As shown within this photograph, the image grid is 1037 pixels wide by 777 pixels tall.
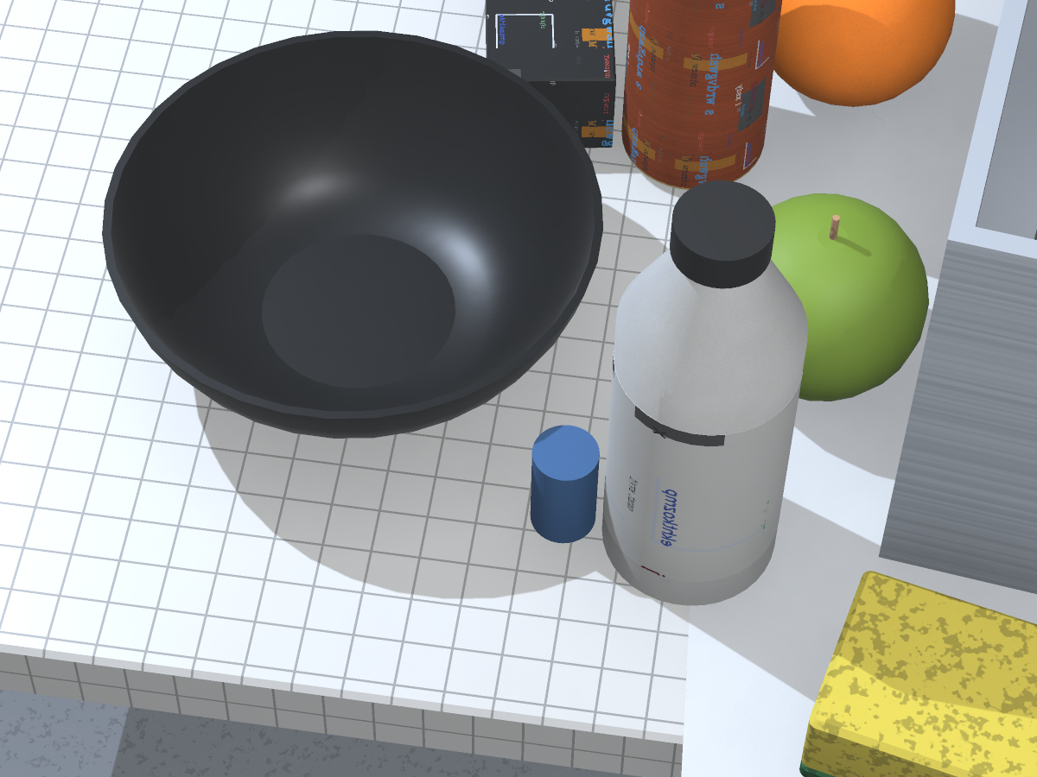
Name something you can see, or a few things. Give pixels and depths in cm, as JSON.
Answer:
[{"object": "bowl", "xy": [353, 231], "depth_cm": 101.5}]

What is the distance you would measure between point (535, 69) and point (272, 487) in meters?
0.184

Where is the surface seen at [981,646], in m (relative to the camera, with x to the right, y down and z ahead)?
(0.145, 0.081, 0.881)

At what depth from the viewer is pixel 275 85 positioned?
1005 millimetres

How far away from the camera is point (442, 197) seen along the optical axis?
39.98 inches

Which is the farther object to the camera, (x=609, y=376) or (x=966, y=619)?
(x=609, y=376)

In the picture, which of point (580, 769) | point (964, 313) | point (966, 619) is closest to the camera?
point (964, 313)

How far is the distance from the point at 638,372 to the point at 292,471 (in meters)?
0.166

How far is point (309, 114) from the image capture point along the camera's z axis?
1013 mm

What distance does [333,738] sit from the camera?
158.0 cm

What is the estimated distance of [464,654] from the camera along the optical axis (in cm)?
91.8

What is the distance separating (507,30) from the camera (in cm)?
102.7

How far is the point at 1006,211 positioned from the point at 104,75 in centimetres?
34.1

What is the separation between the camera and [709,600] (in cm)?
92.8

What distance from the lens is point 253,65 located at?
0.996 metres

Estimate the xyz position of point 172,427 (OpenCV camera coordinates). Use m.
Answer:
(-0.119, 0.014, 0.969)

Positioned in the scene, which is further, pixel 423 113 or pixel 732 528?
pixel 423 113

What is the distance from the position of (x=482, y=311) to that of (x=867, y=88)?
0.541 feet
